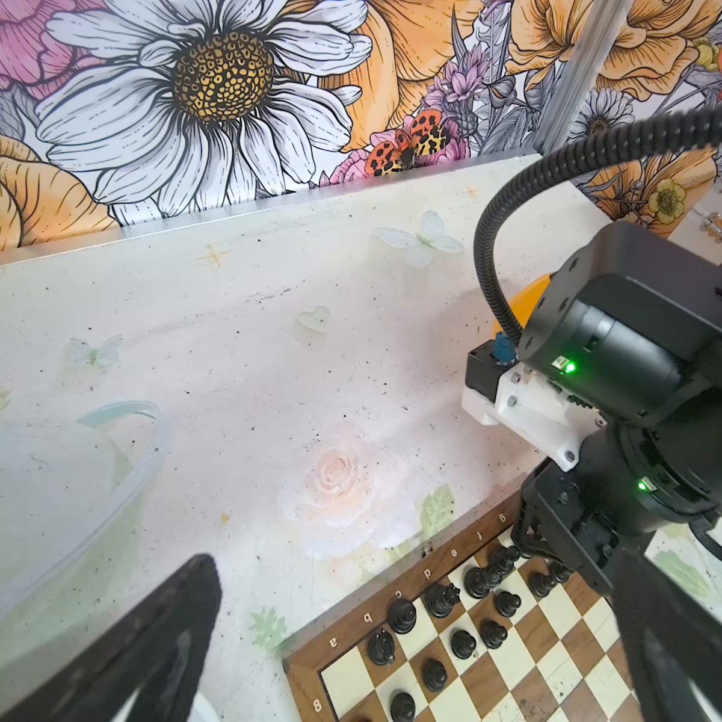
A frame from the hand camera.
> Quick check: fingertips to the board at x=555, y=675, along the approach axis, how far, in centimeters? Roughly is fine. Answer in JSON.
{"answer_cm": 10}
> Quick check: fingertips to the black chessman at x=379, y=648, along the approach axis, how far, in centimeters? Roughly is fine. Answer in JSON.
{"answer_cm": 9}
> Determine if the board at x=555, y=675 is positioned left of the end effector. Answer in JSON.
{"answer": false}
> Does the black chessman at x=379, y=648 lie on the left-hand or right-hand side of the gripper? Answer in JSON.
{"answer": "left"}
